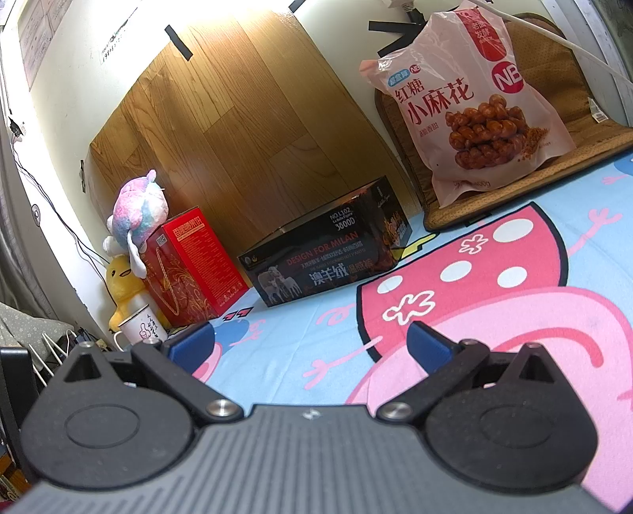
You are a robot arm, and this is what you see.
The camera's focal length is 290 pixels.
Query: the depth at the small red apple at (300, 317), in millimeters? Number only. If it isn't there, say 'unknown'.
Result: unknown
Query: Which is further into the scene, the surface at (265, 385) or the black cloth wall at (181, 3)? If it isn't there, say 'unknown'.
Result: unknown
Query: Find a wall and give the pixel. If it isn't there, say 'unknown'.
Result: (253, 10)
